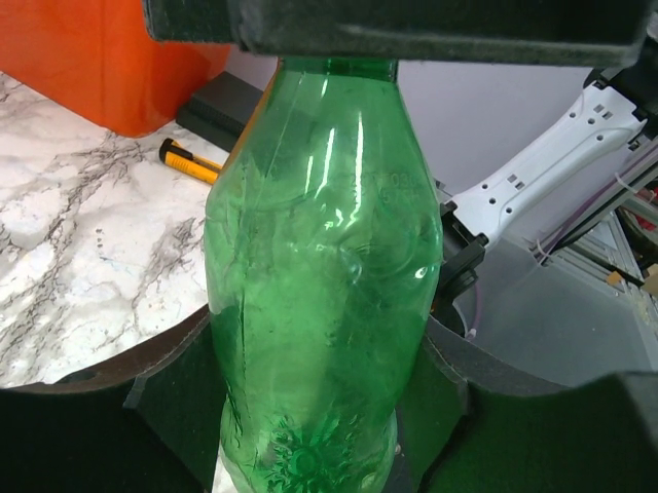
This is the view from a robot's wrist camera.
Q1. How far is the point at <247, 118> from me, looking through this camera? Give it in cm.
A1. 55.3 cm.

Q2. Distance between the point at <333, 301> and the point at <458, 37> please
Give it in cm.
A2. 5.4 cm.

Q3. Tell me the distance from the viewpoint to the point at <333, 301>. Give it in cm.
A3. 8.6 cm.

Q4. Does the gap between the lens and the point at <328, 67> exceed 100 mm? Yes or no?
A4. No.

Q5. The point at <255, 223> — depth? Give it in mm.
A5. 86 mm.

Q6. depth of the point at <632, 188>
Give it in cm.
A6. 59.9 cm.

